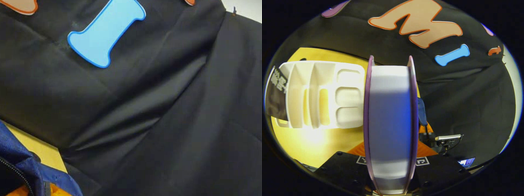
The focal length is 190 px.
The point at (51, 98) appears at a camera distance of 53.3 centimeters.
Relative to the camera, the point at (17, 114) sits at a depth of 49.8 centimeters.
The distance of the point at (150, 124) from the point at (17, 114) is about 55.0 centimeters.
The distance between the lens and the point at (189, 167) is 74.4 centimeters.
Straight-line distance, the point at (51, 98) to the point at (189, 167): 65.5 centimeters.
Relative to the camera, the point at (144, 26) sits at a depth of 62.3 centimeters.
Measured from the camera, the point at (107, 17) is 52.6 centimeters away.
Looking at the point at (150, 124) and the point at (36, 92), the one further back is the point at (150, 124).
